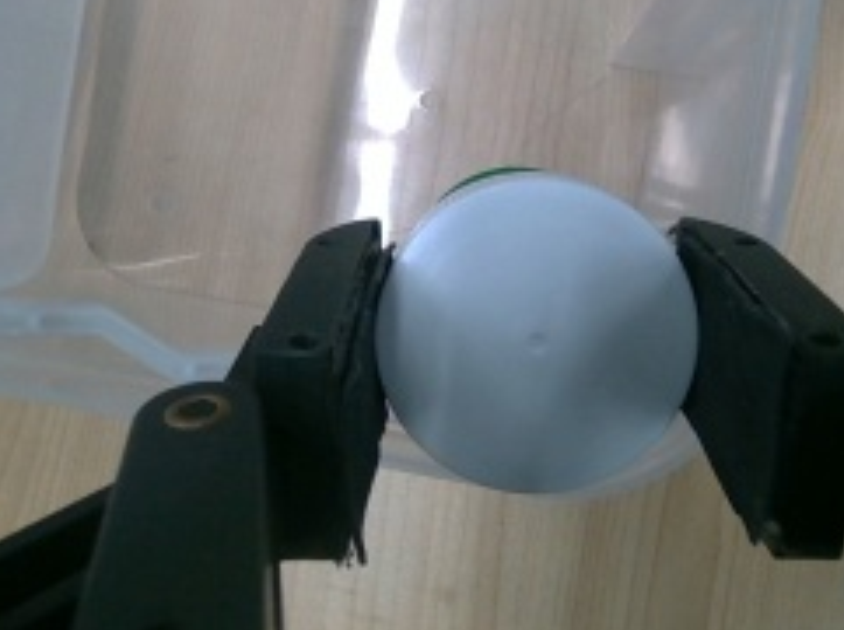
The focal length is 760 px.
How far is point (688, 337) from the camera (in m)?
0.09
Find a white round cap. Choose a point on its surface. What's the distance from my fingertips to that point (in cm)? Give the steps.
Where the fingertips would meet: at (516, 288), depth ≈ 11.4 cm
White round cap: at (537, 334), depth ≈ 9.0 cm
Ahead = object depth − fingertip depth = 9.0 − 11.4 = -2.4 cm
Right of the fingertips ≈ 0.0 cm
Down from the fingertips ≈ 0.4 cm
Straight-line distance = √(ahead² + right² + down²) = √((-2.4)² + 0.0² + 0.4²) = 2.4 cm
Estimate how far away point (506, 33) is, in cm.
23.1
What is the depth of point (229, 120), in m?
0.24
